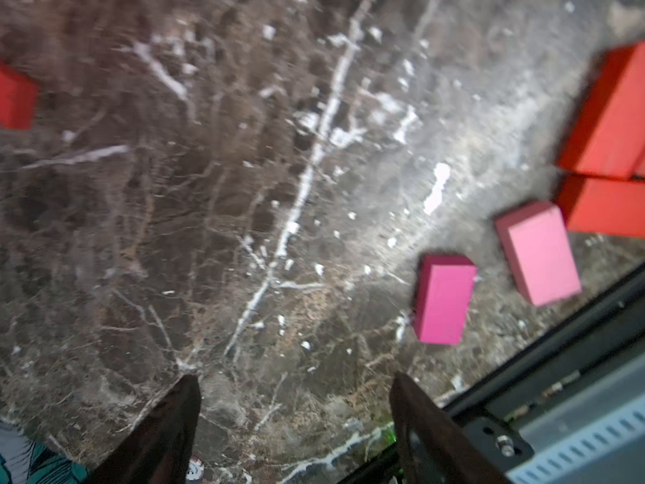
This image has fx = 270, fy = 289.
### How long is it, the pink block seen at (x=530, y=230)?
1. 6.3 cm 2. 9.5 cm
1.

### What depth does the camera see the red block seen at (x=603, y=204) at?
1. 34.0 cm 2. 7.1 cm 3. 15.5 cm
3.

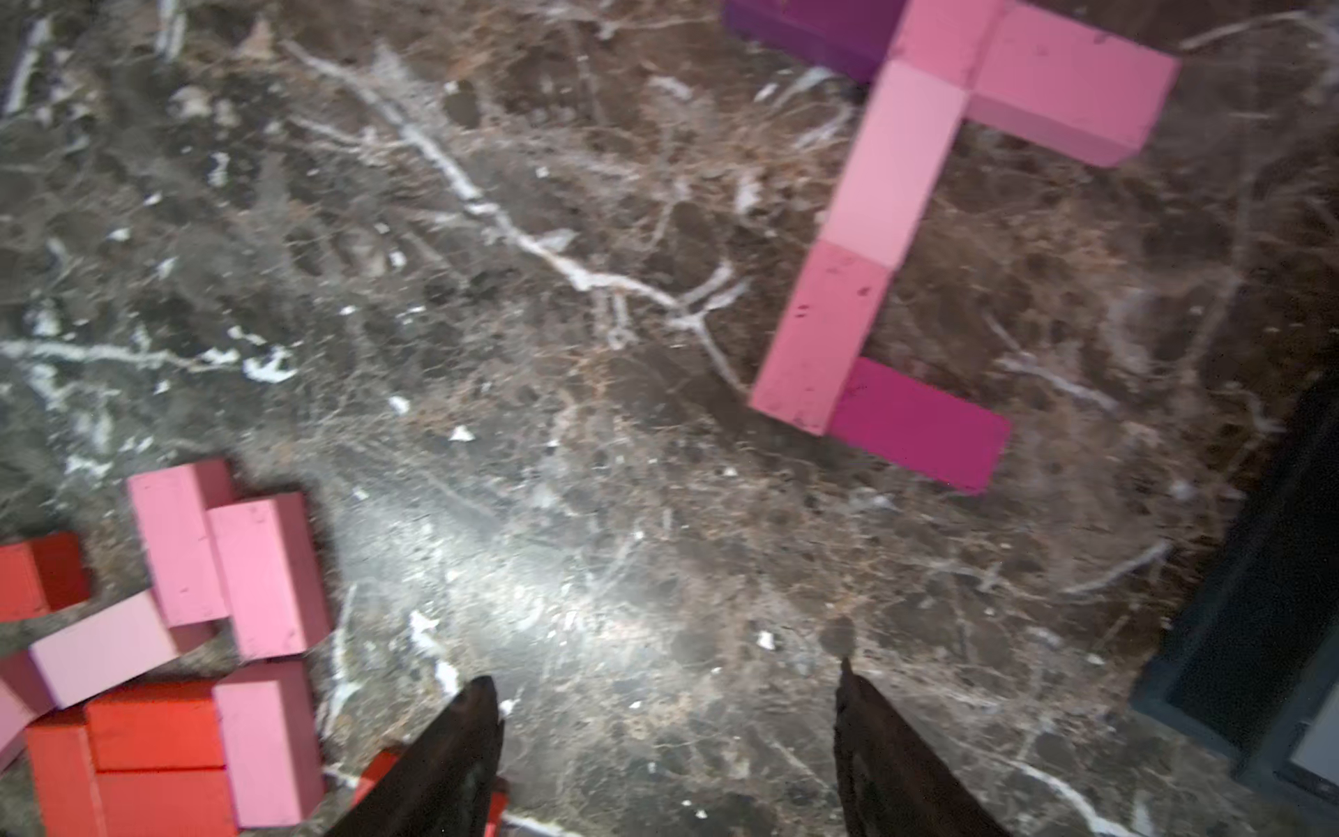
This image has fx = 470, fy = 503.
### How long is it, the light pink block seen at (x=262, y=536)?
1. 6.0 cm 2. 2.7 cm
1.

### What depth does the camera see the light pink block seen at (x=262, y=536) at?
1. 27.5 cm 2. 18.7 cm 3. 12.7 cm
2.

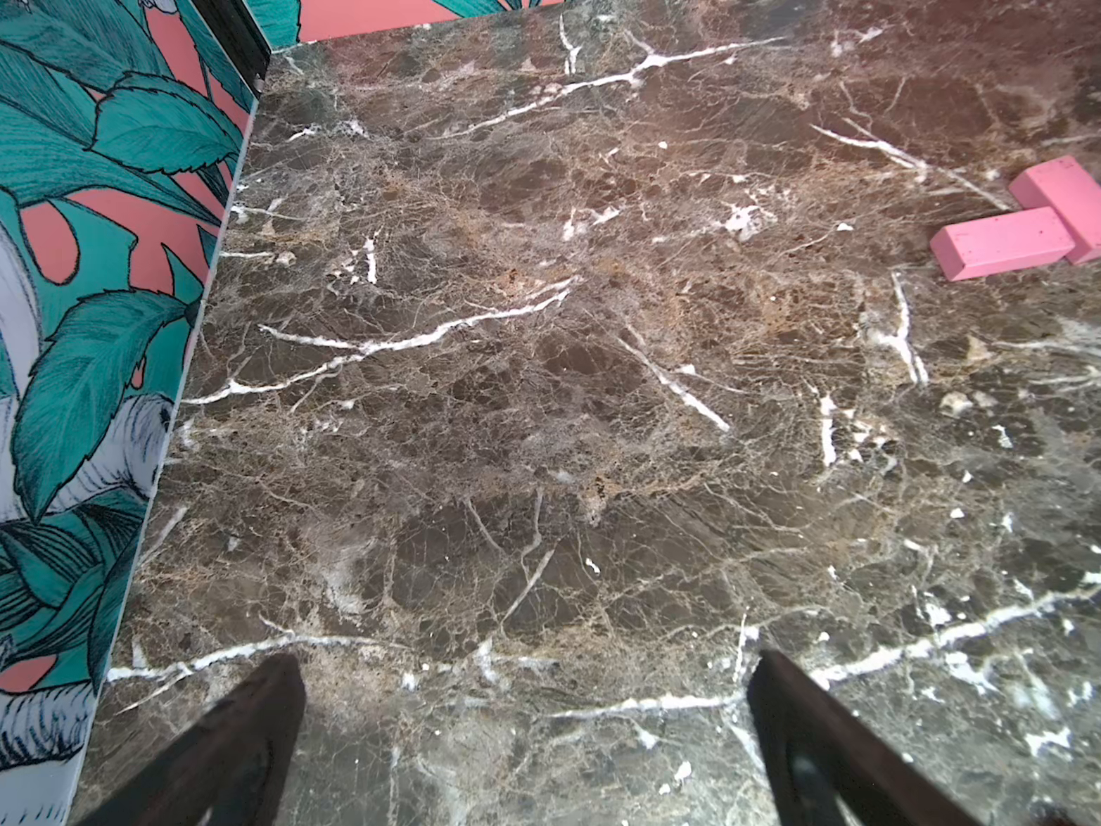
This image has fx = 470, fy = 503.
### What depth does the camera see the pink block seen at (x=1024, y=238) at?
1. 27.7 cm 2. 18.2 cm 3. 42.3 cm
1.

